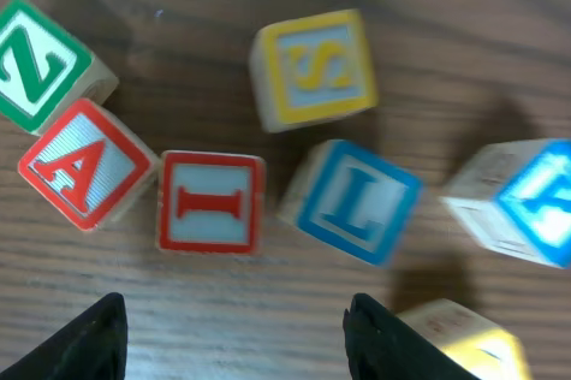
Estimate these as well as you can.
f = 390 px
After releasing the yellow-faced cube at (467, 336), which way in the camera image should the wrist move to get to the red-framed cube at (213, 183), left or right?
Left

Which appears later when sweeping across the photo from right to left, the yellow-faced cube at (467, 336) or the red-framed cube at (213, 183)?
The red-framed cube

